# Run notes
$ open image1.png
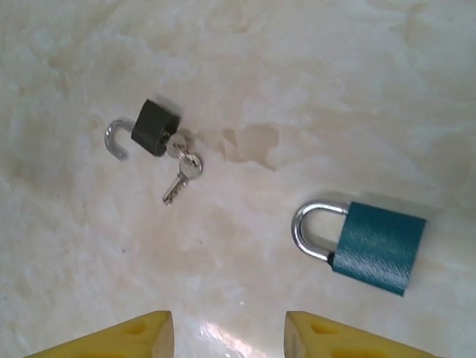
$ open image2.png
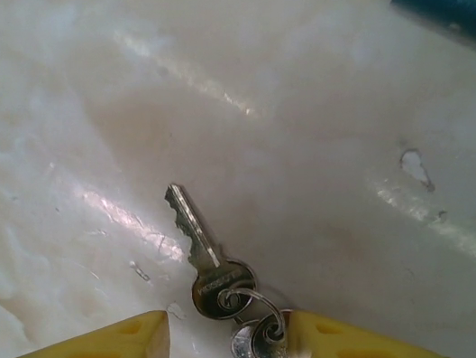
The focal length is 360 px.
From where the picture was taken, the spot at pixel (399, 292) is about 3.8in away.
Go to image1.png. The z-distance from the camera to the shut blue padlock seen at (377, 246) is 6.5in.
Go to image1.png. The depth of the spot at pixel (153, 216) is 9.9in.
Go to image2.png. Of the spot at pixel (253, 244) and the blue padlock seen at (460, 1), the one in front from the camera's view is the blue padlock seen at (460, 1).
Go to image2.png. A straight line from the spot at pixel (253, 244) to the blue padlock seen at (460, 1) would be 2.9in long.
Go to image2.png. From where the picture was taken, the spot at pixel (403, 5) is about 3.4in away.
